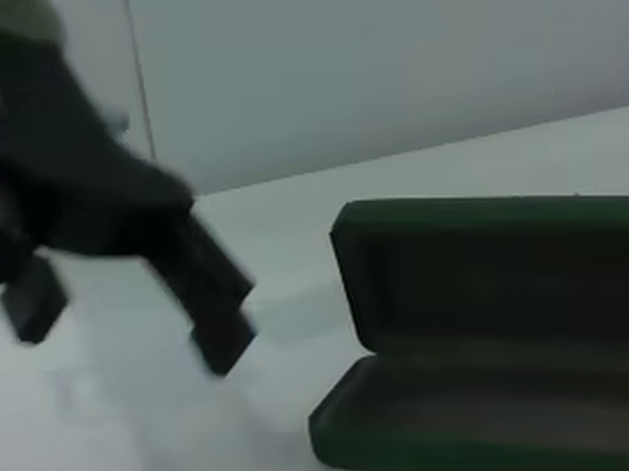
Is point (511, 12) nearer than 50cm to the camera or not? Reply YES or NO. NO
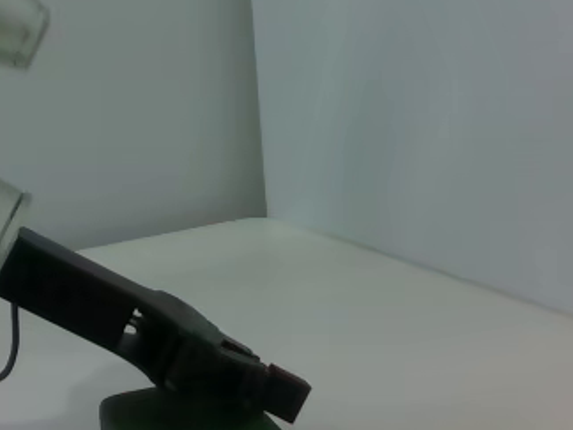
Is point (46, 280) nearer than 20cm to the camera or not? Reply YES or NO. NO
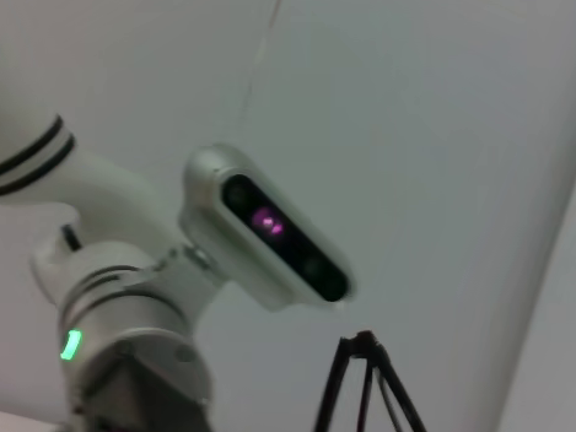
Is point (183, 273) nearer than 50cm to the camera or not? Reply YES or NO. YES
